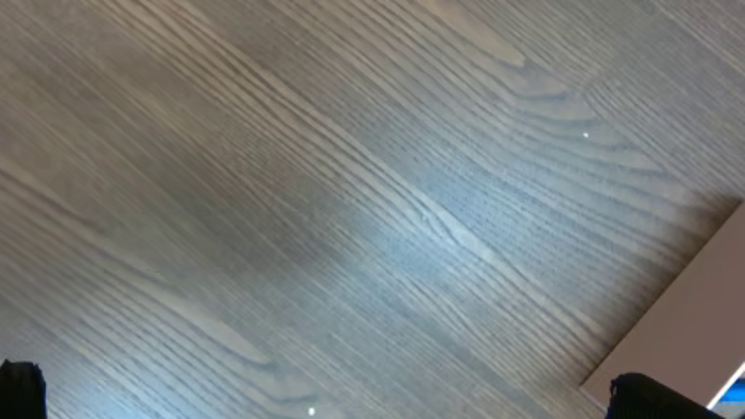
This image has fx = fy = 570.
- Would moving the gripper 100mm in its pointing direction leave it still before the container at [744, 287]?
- yes
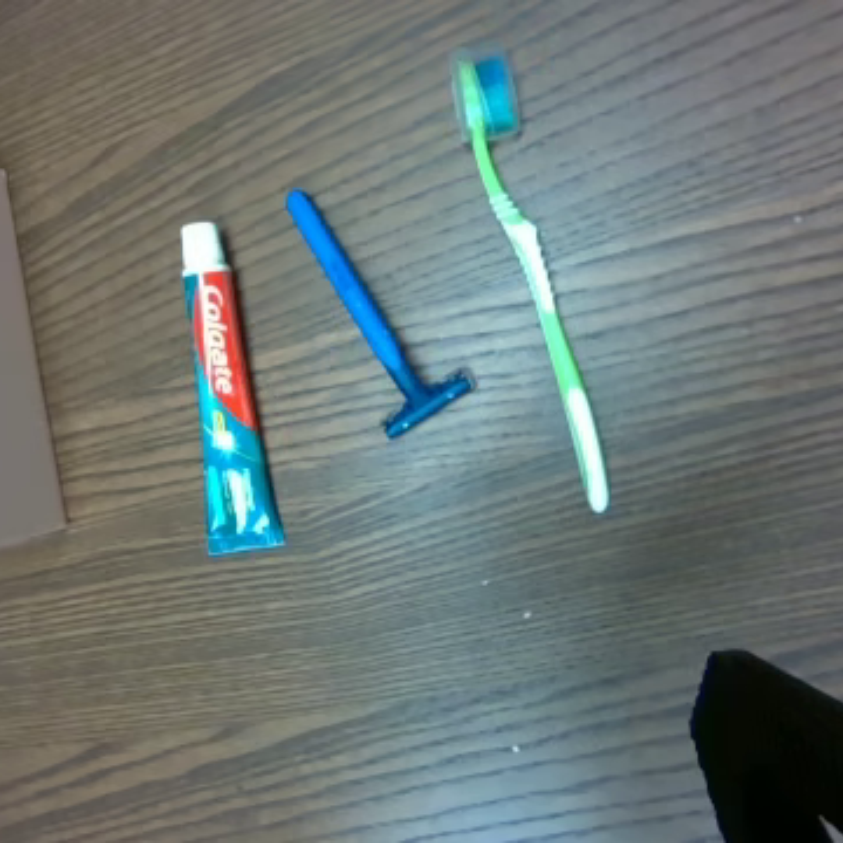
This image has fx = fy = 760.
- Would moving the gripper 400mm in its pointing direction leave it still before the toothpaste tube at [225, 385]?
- no
